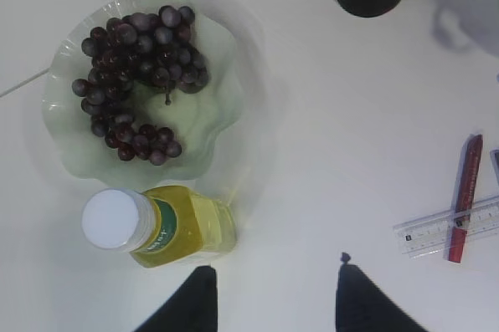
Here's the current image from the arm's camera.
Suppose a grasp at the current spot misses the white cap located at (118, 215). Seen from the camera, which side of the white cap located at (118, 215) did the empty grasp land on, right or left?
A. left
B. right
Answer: B
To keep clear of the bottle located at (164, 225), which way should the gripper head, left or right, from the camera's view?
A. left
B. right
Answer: B
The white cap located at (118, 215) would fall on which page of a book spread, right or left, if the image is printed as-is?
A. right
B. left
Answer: B
